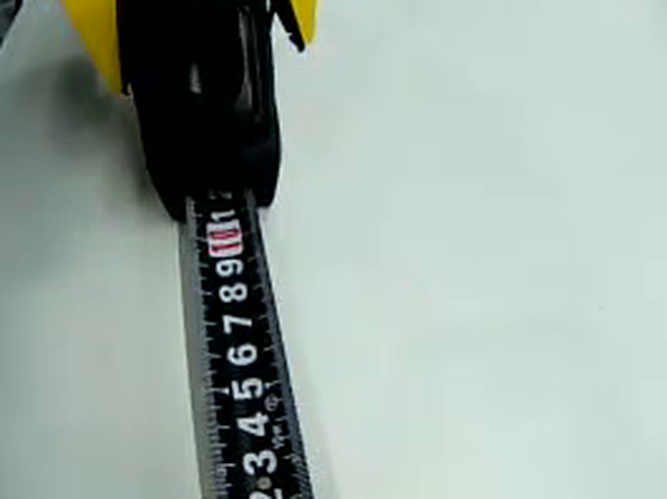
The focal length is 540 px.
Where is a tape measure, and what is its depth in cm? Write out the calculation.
Pixel: (250, 442)
Edge pixels: (196, 401), (288, 383)
Size in the image = sqrt((288 - 196)**2 + (401 - 383)**2) = 94 px
Real size ~ 2.4 cm
Distance = focal length * real size / size in the image = 540 * 2.4 / 94 = 13.8 cm
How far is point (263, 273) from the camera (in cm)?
15.7
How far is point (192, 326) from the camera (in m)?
0.16
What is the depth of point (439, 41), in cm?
24.5
